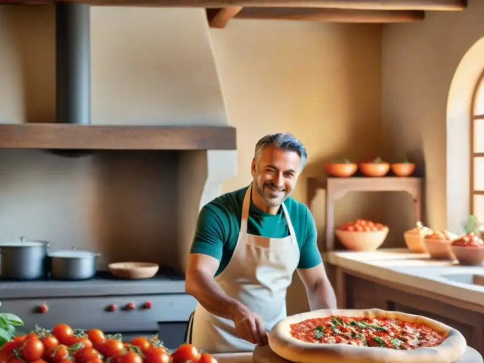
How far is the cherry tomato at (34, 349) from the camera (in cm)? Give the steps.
Edges: (31, 337), (31, 361)
Physical span: about 5.8 cm
Span in pixels = 361 - 337 = 24 px
Focal length: about 660 px
Distance from the camera = focal length * physical span / span in pixels = 660 * 5.8 / 24 = 159.5 cm
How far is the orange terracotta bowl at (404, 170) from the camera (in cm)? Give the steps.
Edges: (390, 168), (415, 168)
Physical span: about 15.7 cm
Span in pixels = 415 - 390 = 25 px
Distance from the camera = focal length * physical span / span in pixels = 660 * 15.7 / 25 = 414.5 cm
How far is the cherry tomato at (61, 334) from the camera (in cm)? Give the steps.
Edges: (54, 326), (68, 343)
Physical span: about 5.6 cm
Span in pixels = sqrt((68 - 54)^2 + (343 - 326)^2) = 22 px
Distance from the camera = focal length * physical span / span in pixels = 660 * 5.6 / 22 = 168.0 cm
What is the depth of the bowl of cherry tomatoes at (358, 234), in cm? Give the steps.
Edges: (335, 232), (388, 232)
Physical span: about 33.5 cm
Span in pixels = 388 - 335 = 53 px
Distance from the camera = focal length * physical span / span in pixels = 660 * 33.5 / 53 = 417.2 cm
